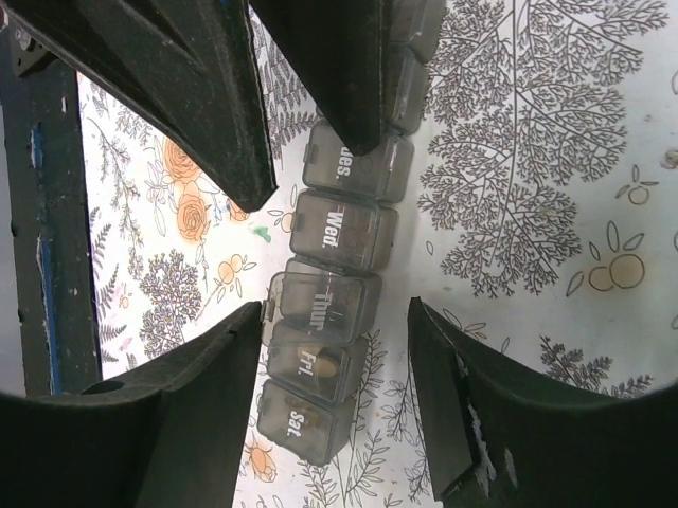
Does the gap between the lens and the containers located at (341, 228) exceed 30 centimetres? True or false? false
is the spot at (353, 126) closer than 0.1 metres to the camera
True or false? false
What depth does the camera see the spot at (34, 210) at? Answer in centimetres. The spot at (34, 210) lies at roughly 35.1 centimetres from the camera.
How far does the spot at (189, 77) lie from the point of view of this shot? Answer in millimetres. Measured from the camera, the spot at (189, 77) is 98 millimetres away.
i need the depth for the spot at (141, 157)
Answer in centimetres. The spot at (141, 157) lies at roughly 26.9 centimetres from the camera.
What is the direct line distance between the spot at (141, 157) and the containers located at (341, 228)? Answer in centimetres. Taking depth into account, the spot at (141, 157) and the containers located at (341, 228) are 17.7 centimetres apart.
